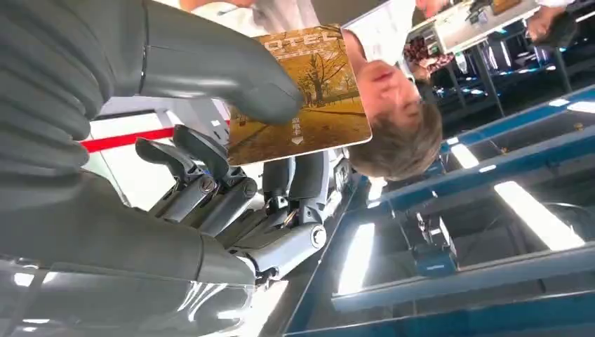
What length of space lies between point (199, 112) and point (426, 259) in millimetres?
1895

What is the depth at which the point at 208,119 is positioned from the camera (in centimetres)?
155.3

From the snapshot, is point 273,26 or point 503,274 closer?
point 273,26

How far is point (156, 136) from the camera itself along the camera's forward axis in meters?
1.419

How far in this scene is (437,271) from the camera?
7.418ft

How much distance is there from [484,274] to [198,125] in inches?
87.50

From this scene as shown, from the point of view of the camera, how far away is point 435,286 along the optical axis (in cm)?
238.1

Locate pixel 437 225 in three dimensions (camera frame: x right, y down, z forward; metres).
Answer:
(1.037, 0.402, 2.244)

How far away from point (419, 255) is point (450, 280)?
0.315 meters

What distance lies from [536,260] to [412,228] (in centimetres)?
81.5

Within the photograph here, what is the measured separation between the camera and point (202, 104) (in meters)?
1.563

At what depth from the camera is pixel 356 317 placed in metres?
2.835

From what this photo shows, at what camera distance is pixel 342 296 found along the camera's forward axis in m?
2.802

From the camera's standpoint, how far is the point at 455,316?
221.5cm

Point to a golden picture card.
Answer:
(309,91)

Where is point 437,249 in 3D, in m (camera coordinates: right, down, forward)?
(1.028, 0.580, 2.223)
